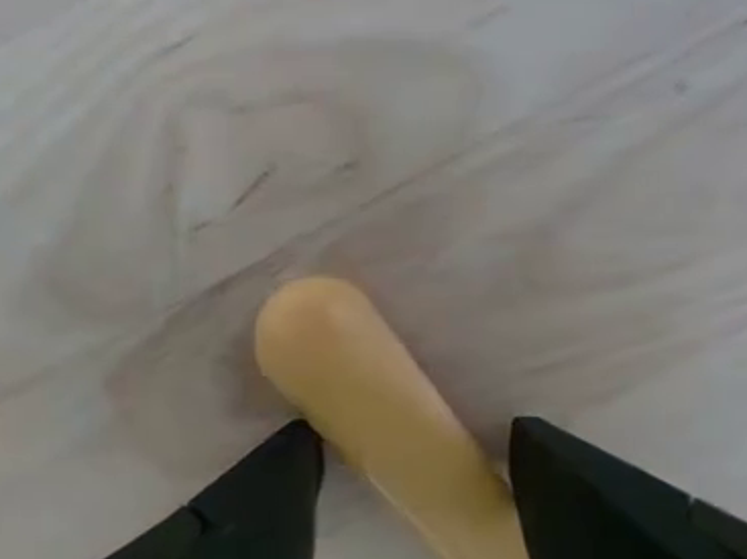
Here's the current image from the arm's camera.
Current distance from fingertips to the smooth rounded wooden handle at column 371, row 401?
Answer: About 0.5 inches straight-line.
